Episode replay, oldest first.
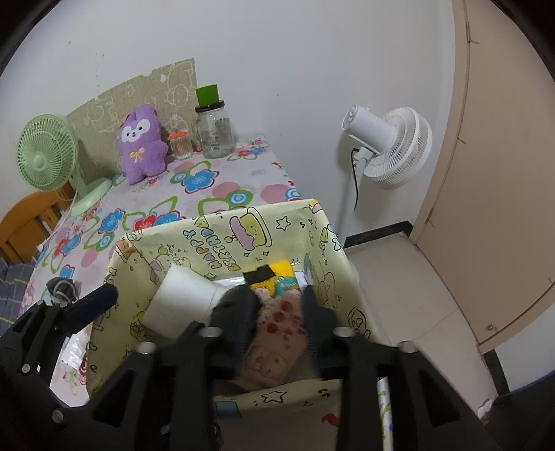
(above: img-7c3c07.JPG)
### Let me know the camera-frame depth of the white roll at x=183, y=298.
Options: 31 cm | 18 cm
18 cm

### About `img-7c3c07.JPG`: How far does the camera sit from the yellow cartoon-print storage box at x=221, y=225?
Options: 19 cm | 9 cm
19 cm

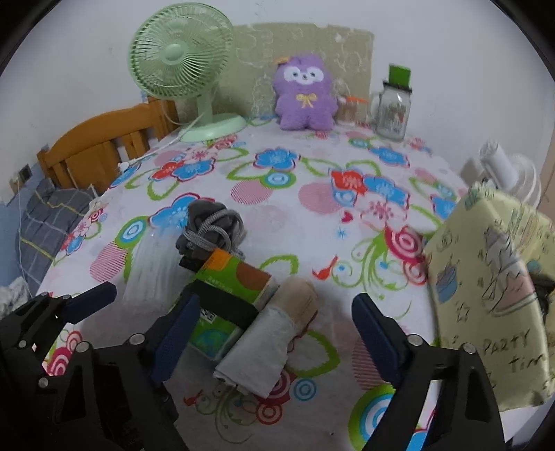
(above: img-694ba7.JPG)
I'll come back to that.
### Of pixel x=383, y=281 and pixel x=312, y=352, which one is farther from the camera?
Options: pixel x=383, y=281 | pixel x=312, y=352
pixel x=383, y=281

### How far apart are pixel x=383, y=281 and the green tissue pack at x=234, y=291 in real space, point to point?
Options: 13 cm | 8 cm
13 cm

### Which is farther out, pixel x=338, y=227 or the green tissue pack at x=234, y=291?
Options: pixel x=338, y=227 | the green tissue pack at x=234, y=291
pixel x=338, y=227

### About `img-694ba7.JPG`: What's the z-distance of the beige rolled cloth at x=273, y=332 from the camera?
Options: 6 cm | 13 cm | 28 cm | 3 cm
13 cm

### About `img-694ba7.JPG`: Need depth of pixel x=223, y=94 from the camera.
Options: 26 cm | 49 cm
49 cm

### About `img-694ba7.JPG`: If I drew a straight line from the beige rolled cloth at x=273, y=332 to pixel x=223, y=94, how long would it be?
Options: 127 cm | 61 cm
61 cm

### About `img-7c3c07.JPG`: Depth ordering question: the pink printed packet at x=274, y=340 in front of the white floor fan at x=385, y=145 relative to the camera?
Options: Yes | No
Yes

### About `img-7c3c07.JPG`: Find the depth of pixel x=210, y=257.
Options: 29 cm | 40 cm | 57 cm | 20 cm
20 cm

